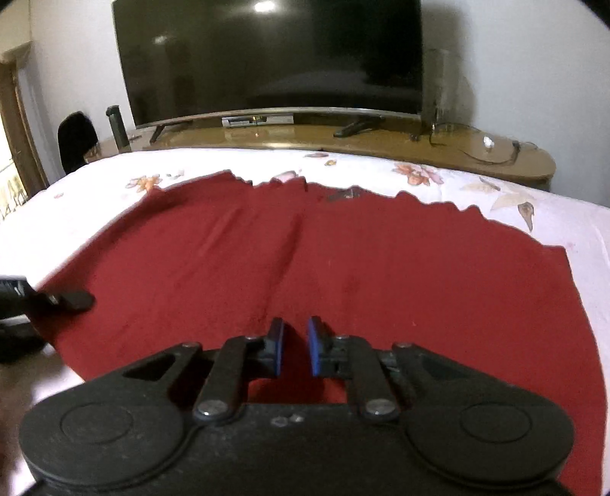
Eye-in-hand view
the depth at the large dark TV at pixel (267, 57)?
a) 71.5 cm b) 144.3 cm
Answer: a) 71.5 cm
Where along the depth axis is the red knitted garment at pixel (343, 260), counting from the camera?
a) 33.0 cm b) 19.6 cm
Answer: b) 19.6 cm
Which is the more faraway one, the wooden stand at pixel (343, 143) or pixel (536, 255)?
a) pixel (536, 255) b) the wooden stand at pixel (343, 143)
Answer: b) the wooden stand at pixel (343, 143)
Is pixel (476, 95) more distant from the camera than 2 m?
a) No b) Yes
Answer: a) No
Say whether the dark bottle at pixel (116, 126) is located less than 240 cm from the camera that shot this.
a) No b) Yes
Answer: b) Yes
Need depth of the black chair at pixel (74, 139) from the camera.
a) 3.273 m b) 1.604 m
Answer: b) 1.604 m
